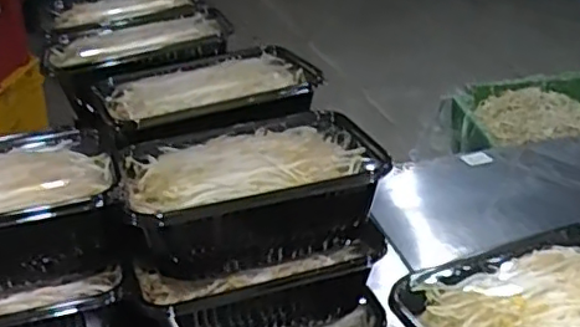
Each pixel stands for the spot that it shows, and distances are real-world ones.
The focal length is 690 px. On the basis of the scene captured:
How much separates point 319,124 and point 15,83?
7.028ft

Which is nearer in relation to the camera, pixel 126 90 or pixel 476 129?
pixel 126 90

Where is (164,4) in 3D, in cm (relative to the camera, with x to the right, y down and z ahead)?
(-14.3, -18.1, 78.6)

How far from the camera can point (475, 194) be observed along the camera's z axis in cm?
101.8

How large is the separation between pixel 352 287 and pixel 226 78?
205mm

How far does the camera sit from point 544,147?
112.8 centimetres

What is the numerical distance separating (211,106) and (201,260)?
0.452 ft

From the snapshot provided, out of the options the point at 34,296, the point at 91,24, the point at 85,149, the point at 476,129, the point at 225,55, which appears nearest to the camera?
the point at 34,296

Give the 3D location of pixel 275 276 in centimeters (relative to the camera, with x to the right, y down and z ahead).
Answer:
(-1.0, 7.8, 47.6)

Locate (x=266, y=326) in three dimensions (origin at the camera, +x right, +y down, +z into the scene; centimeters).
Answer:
(-1.7, 11.7, 49.2)

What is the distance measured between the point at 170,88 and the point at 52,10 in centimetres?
29.4

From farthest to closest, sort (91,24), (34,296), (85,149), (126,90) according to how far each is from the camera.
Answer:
1. (91,24)
2. (126,90)
3. (85,149)
4. (34,296)

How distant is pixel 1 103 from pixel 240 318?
214.7 cm

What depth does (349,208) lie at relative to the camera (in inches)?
18.47

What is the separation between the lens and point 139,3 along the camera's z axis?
78.5 centimetres

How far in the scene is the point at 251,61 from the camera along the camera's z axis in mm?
616

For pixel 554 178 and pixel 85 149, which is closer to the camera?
pixel 85 149

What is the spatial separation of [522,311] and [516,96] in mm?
1520

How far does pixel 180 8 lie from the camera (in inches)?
30.41

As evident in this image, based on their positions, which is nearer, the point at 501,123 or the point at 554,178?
the point at 554,178

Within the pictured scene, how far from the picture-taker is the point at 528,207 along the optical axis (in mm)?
963

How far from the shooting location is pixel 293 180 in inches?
17.76

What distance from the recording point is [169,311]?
449mm
